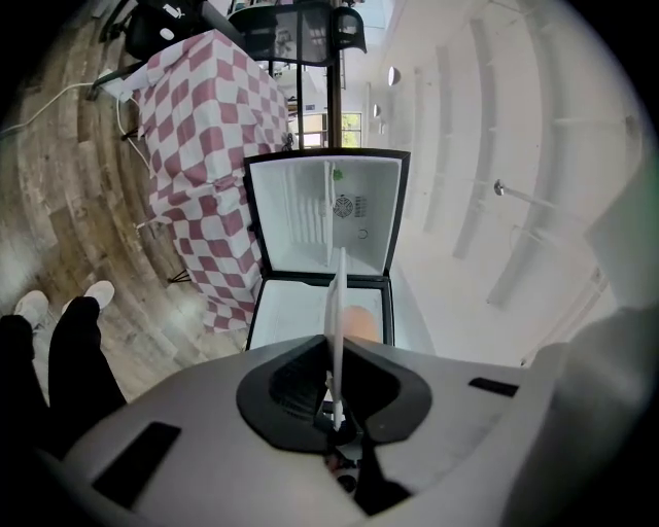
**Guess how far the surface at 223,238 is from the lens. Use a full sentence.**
The surface at 223,238 appears at a camera distance of 403 mm.

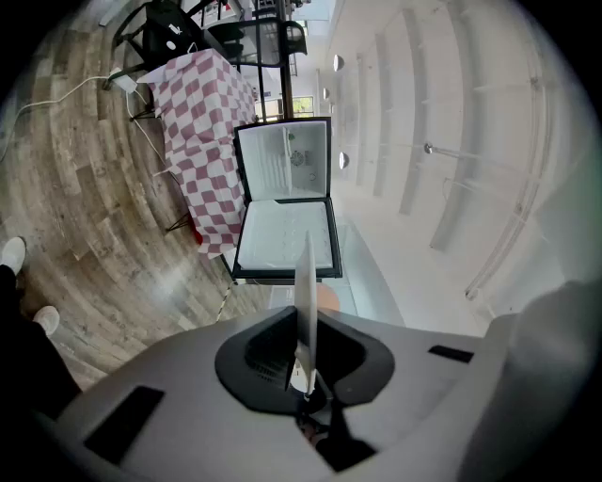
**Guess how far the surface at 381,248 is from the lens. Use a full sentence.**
The surface at 381,248 appears at a camera distance of 2568 mm.

